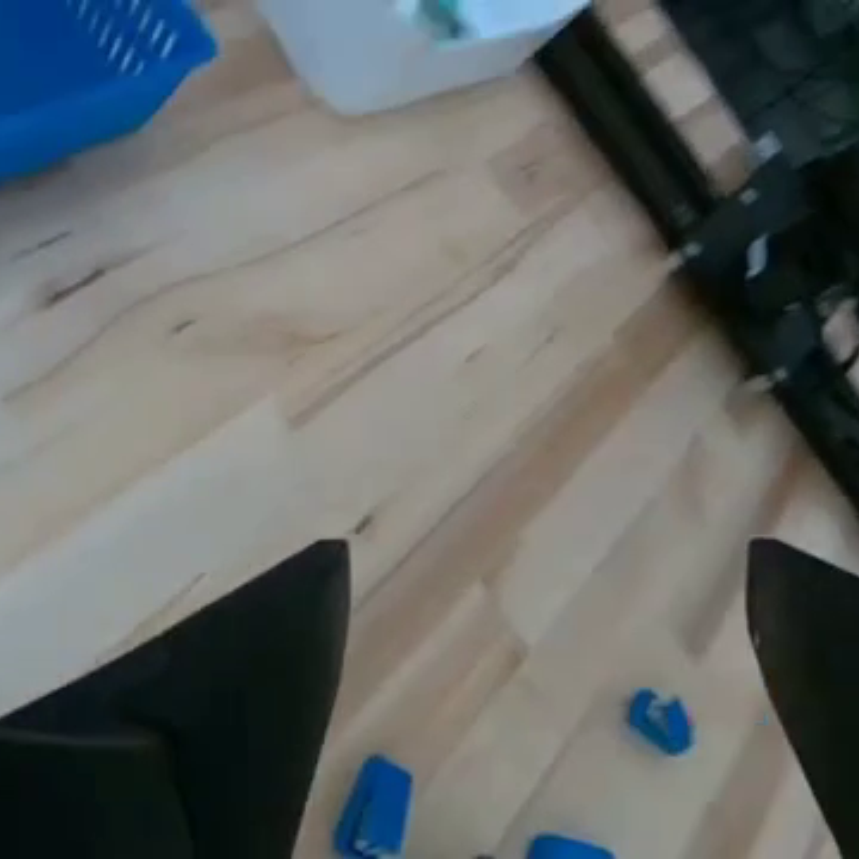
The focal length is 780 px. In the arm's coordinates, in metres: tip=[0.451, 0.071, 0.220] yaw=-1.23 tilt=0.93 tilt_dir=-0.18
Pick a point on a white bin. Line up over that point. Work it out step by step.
White bin: pixel (373, 58)
Where the gripper would land: (169, 701)
Gap right in the picture ≈ 0.037 m
Gap up in the picture ≈ 0.301 m
Picture right, in the arm's axes = (cos(yaw), sin(yaw)) = (cos(-1.23), sin(-1.23)) = (0.334, -0.942)
Picture up, in the arm's axes = (-sin(yaw), cos(yaw)) = (0.942, 0.334)
Move = gap right * picture right + gap up * picture up = 0.037 * (0.334, -0.942) + 0.301 * (0.942, 0.334) = (0.296, 0.066) m
Target = tip + move = (0.451, 0.071) + (0.296, 0.066) = (0.747, 0.137) m
Distance to move = sqrt(0.296^2 + 0.066^2) = 0.303 m
Lined up before the move (within 0.02 m)? 0.303 >= 0.02, so no
